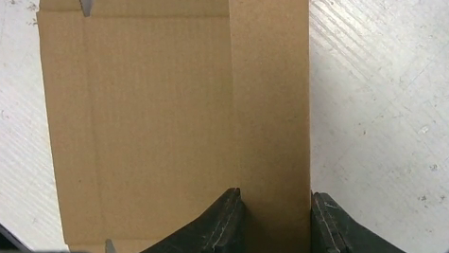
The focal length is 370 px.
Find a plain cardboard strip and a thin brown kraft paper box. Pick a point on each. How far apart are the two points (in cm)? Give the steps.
Plain cardboard strip: at (268, 10), depth ≈ 11.1 cm
Thin brown kraft paper box: at (177, 86), depth ≈ 19.6 cm
Difference in the image plane ≈ 5.2 cm
Depth difference = 19.6 - 11.1 = 8.5 cm
Distance = sqrt(difference in the image plane^2 + depth difference^2) = sqrt(5.2^2 + 8.5^2) = 10.0 cm
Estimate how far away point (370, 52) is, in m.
0.189
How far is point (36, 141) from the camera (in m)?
0.214
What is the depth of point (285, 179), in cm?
12.1
